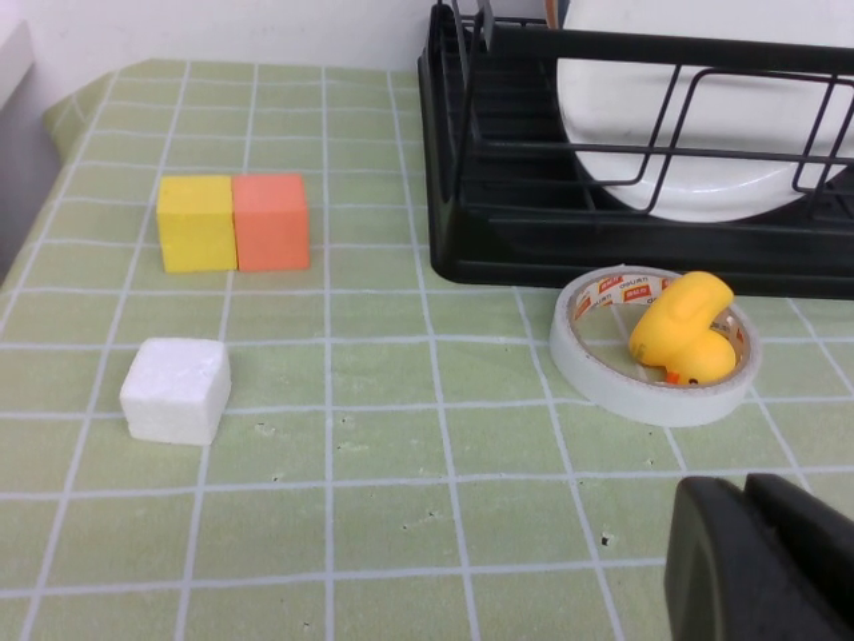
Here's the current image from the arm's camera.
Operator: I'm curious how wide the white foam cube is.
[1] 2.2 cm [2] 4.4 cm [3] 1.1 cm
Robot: 2
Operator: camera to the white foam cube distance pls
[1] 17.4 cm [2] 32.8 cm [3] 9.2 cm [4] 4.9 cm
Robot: 2
